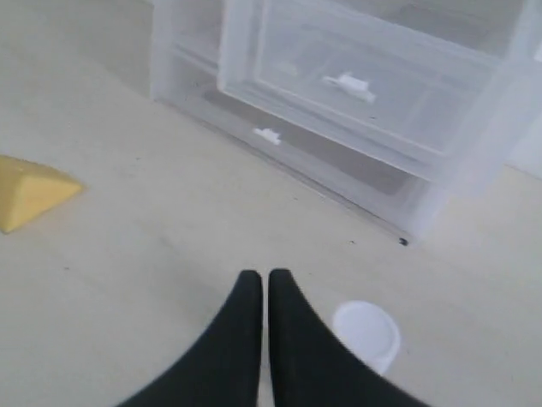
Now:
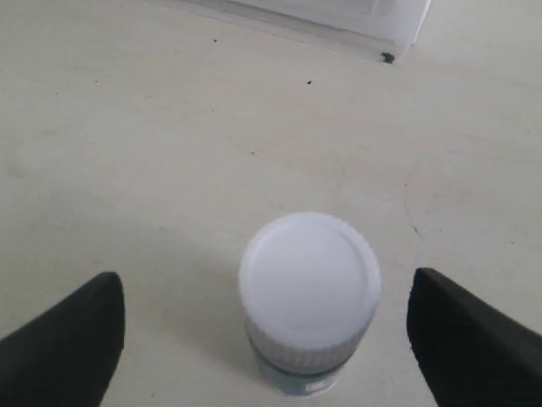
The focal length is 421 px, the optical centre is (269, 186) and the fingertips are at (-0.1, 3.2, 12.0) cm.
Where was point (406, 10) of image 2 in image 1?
[420, 218]
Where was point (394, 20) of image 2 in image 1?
[411, 221]
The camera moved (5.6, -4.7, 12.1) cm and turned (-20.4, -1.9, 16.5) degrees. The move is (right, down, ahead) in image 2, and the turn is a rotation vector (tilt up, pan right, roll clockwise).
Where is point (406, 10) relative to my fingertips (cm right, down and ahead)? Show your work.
Same point in image 1: (420, 218)
Lens distortion: small, but there's too little parallax to triangulate reliably
Estimated depth: about 23.4 cm
Right of the camera: about 7.5 cm
Down from the camera: about -9.6 cm
Offset = (right, down, depth) - fingertips = (7.5, -9.6, 23.4) - (-0.1, 3.2, 12.0) = (7.6, -12.8, 11.4) cm
Would closing now pinch that exact spot? no
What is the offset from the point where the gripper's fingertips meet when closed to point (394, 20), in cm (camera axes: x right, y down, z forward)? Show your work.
Same point in image 1: (411, 221)
Lens distortion: small
Corrected for the turn = (411, 221) rotated by (20.4, 1.9, -16.5) degrees = (417, 22)
Disparity in x = 417 - 394 = 23 px
Pixels from centre = 417 - 269 = 148 px
Depth = (focal length * move right - pixels from centre * move ahead) / disparity = (421 * 5.6 - 148 * 12.1) / 23 = (2357.6 - 1790.8) / 23 = 566.8 / 23 = 24.6 cm
Right of the camera: about 7.2 cm
Down from the camera: about -9.5 cm
Offset = (right, down, depth) - fingertips = (7.2, -9.5, 24.6) - (-0.1, 3.2, 12.0) = (7.3, -12.7, 12.6) cm
Would closing now pinch that exact spot? no
